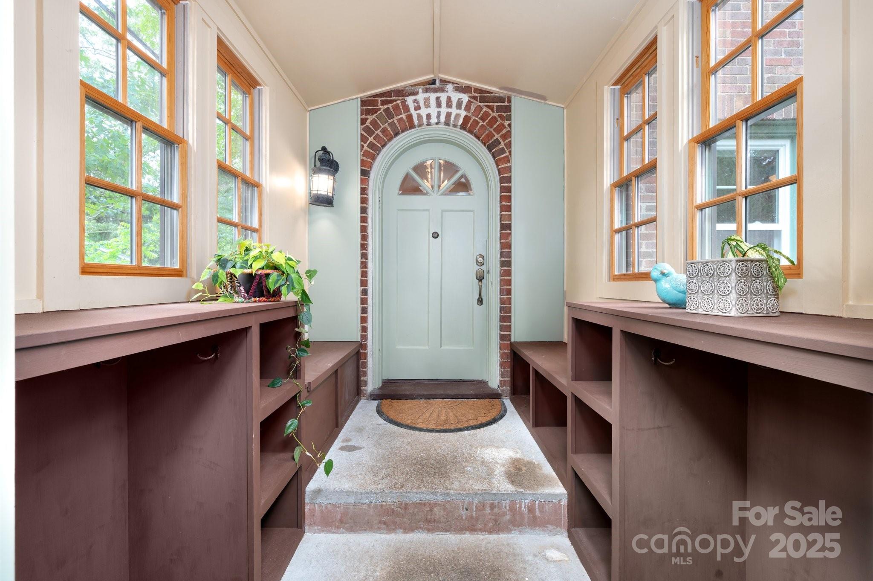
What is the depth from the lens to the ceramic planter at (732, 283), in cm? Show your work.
Edges: (686, 291), (778, 291)
Physical size across the line of sight ≈ 26.8 cm
Apparent size = 778 - 686 = 92 px
Focal length ≈ 340 px
Distance from the camera = focal length × physical size / apparent size = 340 × 26.8 / 92 = 99.0 cm
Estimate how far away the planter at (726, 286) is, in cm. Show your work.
Edges: (686, 290), (778, 290)
Physical size across the line of sight ≈ 26.6 cm
Apparent size = 778 - 686 = 92 px
Distance from the camera = focal length × physical size / apparent size = 340 × 26.6 / 92 = 98.3 cm
